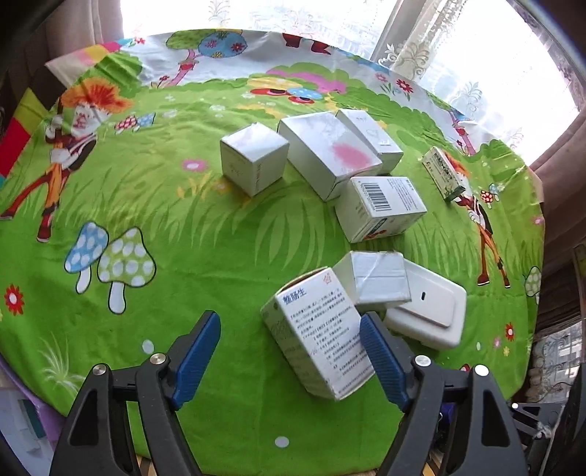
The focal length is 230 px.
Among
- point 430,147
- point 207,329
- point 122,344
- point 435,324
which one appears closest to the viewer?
point 207,329

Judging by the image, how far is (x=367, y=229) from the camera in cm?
16.5

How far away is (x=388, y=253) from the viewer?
142mm

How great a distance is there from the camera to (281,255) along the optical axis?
171mm

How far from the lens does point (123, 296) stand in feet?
0.431

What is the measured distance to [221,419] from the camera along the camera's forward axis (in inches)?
4.54

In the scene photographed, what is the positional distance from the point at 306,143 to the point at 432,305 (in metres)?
0.173

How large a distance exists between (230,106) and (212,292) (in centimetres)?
23.7

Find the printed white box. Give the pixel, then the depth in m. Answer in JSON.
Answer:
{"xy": [318, 337], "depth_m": 0.112}

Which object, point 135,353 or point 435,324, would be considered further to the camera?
point 435,324

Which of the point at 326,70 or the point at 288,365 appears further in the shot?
the point at 326,70

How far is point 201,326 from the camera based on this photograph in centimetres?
9.6

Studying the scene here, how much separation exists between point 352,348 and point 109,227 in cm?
20.6

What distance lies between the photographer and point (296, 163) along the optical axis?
0.666ft

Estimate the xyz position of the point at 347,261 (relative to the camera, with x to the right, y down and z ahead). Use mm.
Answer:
(36, 6, 137)

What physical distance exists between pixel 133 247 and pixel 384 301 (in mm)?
186

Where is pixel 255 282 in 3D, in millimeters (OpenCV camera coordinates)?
(-24, 21, 159)

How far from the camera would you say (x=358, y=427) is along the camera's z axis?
0.417 feet
